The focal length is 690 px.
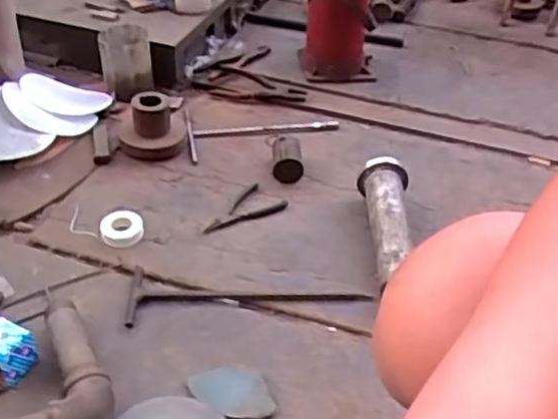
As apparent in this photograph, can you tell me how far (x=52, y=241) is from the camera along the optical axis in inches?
43.38

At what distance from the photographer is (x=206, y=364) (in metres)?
0.90

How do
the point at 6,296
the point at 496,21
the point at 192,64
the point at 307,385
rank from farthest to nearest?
the point at 496,21 > the point at 192,64 > the point at 6,296 > the point at 307,385

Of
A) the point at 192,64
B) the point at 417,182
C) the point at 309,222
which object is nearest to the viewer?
the point at 309,222

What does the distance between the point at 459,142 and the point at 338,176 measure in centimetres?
30.4

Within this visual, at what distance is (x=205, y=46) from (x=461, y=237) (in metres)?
1.45

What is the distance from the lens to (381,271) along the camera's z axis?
101.5 centimetres

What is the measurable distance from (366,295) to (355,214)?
0.21m

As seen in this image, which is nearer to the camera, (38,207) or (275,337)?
(275,337)

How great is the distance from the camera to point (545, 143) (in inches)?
56.01

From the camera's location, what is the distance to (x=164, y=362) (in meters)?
0.91

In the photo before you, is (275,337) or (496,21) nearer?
(275,337)

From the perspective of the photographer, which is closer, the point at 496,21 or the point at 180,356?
the point at 180,356

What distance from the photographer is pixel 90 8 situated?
1662 millimetres

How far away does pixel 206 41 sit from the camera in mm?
1749

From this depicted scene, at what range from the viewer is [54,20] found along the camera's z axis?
5.298 ft

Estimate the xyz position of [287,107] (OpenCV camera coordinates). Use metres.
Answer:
(0.018, -0.224, 1.522)

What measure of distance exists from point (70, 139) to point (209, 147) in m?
0.27

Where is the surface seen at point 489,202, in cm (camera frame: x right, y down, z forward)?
(38.3, -1.2, 124.6)

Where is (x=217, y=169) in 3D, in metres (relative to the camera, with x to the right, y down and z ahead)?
(-0.115, -0.074, 1.302)

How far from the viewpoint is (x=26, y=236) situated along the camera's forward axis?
1109 mm

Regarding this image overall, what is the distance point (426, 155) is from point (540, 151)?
0.786 feet

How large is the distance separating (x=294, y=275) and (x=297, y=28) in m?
1.11
